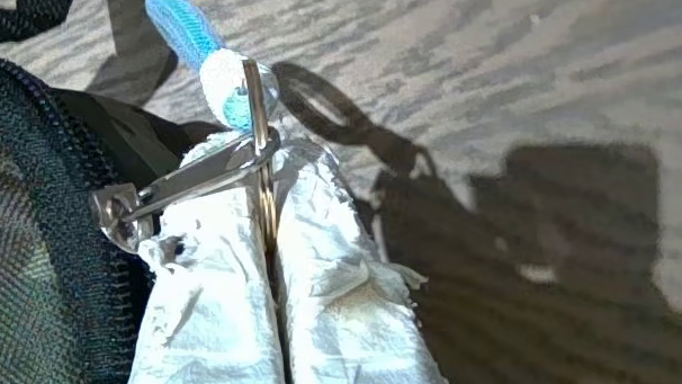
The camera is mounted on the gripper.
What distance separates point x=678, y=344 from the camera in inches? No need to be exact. 12 in
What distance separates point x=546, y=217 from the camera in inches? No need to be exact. 12 in
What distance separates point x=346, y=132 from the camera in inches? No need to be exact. 12 in
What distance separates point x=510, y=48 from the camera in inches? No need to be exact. 12 in
